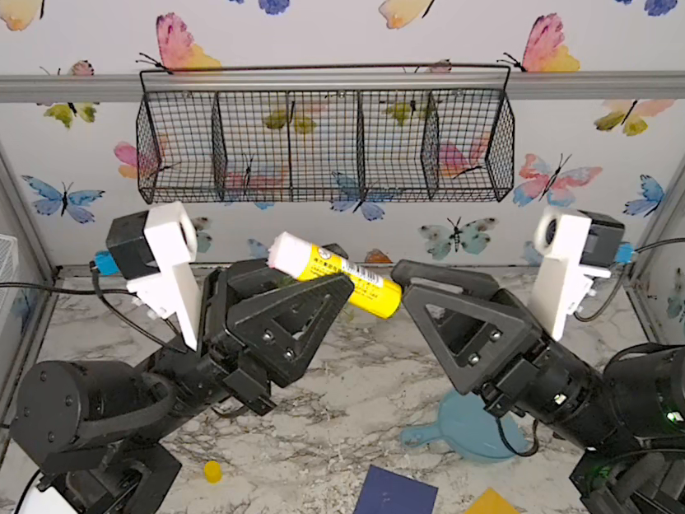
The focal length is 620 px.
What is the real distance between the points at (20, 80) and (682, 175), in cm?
110.2
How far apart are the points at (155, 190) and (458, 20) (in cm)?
52.4
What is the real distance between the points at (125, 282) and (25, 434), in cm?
11.7
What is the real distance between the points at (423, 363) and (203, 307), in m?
0.731
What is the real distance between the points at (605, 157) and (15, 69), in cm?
97.0
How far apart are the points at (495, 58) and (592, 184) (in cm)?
32.3
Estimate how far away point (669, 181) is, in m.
1.110
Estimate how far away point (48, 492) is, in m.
0.453
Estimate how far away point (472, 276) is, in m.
0.457
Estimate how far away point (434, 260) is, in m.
1.269
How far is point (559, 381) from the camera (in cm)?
43.9
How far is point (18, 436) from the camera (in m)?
0.397
